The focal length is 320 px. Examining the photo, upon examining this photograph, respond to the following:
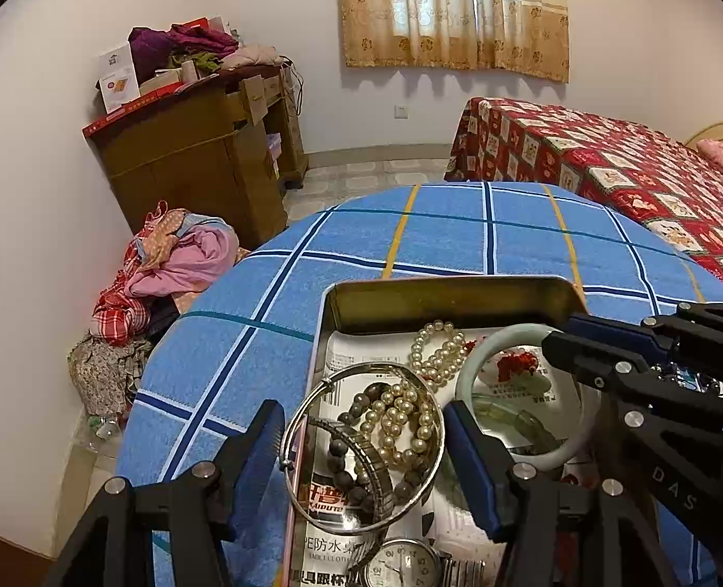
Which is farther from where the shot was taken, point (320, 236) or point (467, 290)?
point (320, 236)

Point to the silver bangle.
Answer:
[307, 434]

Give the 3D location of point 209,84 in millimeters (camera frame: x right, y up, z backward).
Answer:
(-457, 652, -752)

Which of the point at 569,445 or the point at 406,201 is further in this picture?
the point at 406,201

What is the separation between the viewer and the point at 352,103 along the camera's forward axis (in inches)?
71.77

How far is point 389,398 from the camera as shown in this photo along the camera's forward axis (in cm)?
15.9

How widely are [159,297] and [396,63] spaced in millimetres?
1775

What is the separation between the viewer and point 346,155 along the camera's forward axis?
206.5cm

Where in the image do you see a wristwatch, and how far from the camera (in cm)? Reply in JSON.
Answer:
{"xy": [401, 575], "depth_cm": 9.6}

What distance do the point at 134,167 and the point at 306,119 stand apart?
1.280 metres

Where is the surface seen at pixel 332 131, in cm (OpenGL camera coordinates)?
(-19.3, 108.8, -195.1)

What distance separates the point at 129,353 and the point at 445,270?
97.5cm

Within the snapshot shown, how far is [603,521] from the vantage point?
0.144ft

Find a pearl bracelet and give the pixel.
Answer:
[401,424]

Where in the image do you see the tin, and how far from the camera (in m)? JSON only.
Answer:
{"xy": [453, 298], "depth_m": 0.186}

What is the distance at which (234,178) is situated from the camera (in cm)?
98.1

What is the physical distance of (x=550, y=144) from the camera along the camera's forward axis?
595 millimetres

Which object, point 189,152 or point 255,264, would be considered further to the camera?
point 189,152

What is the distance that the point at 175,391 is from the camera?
17.3 centimetres

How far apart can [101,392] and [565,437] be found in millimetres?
1069

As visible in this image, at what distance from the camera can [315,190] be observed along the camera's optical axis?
1824 mm
